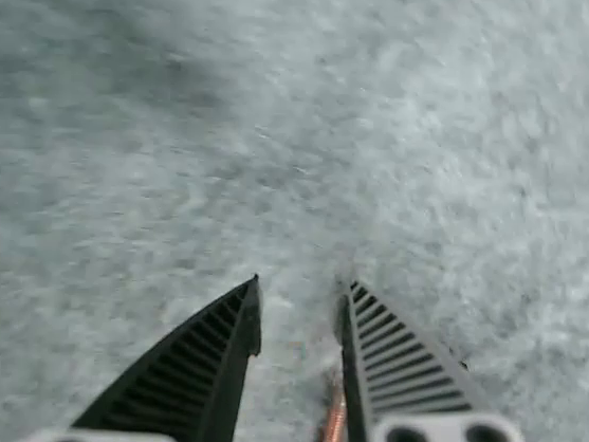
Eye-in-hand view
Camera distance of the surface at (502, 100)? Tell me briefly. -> Its depth is about 22.9cm.
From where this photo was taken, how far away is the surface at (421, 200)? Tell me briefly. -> Approximately 22.3cm.
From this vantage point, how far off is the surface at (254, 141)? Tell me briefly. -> The surface at (254, 141) sits about 21.4cm away.
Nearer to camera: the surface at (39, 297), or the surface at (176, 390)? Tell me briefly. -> I'd say the surface at (176, 390).
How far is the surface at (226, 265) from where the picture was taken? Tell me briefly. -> About 21.1cm.
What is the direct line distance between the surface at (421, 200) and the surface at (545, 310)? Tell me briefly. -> approx 8.0cm
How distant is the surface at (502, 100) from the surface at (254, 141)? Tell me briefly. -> Looks like 12.0cm.
